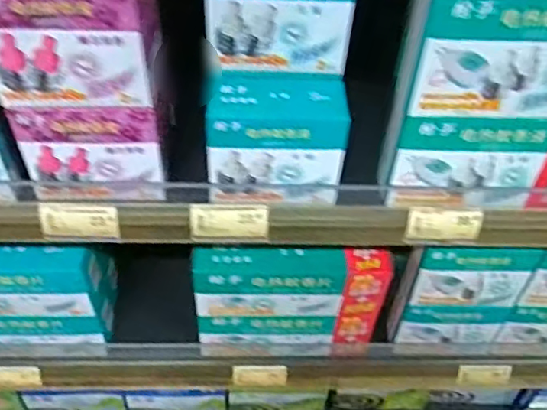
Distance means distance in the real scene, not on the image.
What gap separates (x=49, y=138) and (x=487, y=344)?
1.881 feet

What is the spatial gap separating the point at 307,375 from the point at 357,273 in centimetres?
24.0

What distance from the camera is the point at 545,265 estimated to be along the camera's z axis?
2.009 ft

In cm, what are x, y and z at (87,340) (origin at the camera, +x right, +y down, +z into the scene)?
(-22.6, 16.5, 69.3)

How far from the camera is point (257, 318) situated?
664 mm

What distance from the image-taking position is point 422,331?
70.6cm

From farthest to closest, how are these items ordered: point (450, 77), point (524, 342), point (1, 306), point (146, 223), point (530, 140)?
point (524, 342), point (1, 306), point (146, 223), point (530, 140), point (450, 77)

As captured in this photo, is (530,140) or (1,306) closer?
(530,140)

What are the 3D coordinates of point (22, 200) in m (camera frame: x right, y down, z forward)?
(-0.225, -0.004, 0.511)

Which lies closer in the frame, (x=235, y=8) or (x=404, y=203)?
(x=235, y=8)

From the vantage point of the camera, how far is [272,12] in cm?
43.7

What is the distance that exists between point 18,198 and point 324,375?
1.545 feet

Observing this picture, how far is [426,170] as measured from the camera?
0.488 meters

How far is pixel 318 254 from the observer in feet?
1.990

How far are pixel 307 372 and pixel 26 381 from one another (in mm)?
363

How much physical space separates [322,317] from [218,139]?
0.301 metres

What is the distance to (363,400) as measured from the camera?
877mm

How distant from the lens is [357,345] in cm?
71.4

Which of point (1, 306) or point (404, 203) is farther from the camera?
point (1, 306)

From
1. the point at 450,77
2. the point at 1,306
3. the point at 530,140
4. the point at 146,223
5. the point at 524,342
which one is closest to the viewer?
the point at 450,77

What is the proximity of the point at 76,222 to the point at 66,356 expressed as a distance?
0.272m

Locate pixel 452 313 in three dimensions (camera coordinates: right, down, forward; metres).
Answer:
(0.211, 0.127, 0.673)

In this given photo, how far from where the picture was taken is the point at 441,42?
0.402m
